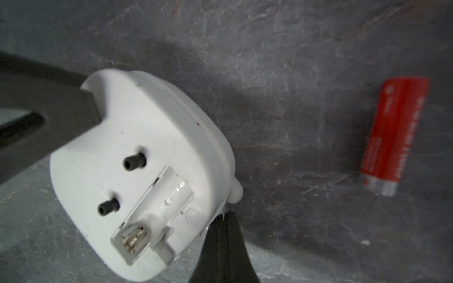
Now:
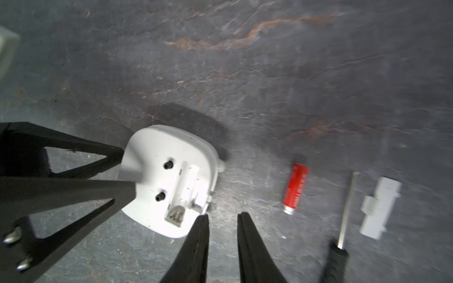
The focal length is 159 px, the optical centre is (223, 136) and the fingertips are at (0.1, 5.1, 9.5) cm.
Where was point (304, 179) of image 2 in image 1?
[420, 110]
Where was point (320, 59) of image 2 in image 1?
out of view
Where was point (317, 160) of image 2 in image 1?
[445, 65]
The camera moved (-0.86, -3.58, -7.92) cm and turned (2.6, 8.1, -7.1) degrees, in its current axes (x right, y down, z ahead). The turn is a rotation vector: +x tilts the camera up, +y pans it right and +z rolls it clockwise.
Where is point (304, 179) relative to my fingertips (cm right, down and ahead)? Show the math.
In image 1: (420, 110)
Lens distortion: small
With the camera's turn undone = (420, 110) rotated by (-2.6, -8.1, 7.1) degrees = (372, 140)
Shift in x = 372 - 304 = 68 px
Pixels from centre = 372 - 223 = 149 px
Depth = (focal length * move right - pixels from centre * move ahead) / shift = (159 * (-0.86) - 149 * (-7.92)) / 68 = (-136.74 - (-1180.08)) / 68 = 1043.34 / 68 = 15.3 cm
Right of the camera ~ 7.8 cm
Down from the camera ~ 3.8 cm
Offset = (right, down, depth) - fingertips = (7.8, 3.8, 15.3) - (0.1, 5.1, 9.5) = (7.7, -1.3, 5.8) cm
Would closing now pinch that exact spot? no
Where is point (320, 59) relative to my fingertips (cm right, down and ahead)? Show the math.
In image 1: out of view, so can't triangulate
Estimated depth ~ 15.7 cm
Right of the camera ~ 9.6 cm
Down from the camera ~ -7.2 cm
Offset = (right, down, depth) - fingertips = (9.6, -7.2, 15.7) - (0.1, 5.1, 9.5) = (9.5, -12.3, 6.2) cm
Would closing now pinch that exact spot? no
